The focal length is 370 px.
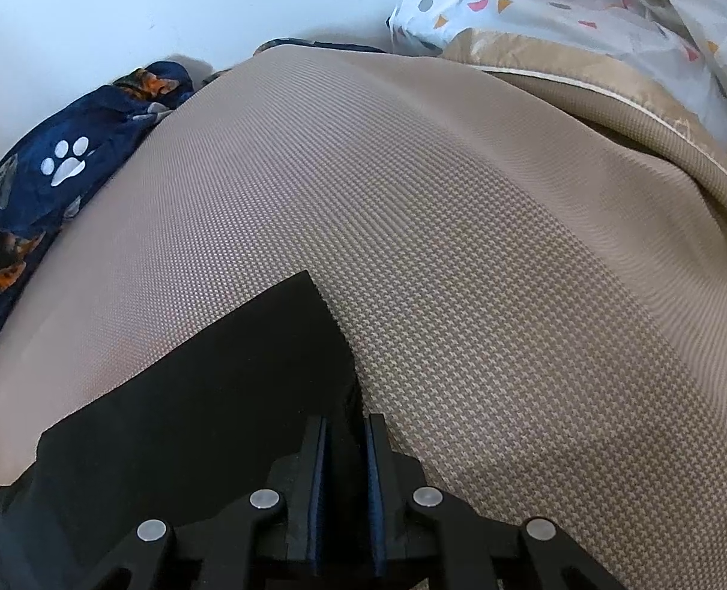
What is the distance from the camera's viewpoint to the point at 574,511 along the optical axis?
3.30 inches

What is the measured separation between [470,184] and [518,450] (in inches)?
4.57

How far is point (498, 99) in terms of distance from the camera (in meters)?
0.224

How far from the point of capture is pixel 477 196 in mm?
156

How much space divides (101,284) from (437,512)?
295mm

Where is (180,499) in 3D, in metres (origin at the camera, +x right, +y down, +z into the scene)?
(-0.075, 0.083, 0.121)

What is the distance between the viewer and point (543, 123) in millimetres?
201

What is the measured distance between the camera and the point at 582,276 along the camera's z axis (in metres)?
0.121

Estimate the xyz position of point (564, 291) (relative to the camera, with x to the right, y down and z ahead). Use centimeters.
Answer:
(7.4, -0.3, 12.1)

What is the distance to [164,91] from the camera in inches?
16.21

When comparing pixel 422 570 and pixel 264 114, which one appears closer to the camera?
pixel 422 570

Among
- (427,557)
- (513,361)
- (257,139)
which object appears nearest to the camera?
(427,557)

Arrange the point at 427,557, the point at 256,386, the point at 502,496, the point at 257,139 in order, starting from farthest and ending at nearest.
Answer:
the point at 257,139 → the point at 256,386 → the point at 502,496 → the point at 427,557

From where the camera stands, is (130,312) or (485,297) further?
(130,312)

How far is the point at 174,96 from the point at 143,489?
507 millimetres

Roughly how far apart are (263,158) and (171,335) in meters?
0.132

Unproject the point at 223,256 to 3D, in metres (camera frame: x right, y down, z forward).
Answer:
(-0.078, -0.022, 0.196)

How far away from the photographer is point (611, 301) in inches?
4.42

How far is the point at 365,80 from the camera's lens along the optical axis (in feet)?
0.843

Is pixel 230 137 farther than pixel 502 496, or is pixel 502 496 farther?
pixel 230 137

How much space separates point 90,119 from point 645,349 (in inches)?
23.66

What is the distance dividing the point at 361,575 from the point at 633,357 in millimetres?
115

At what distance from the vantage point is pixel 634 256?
0.128m
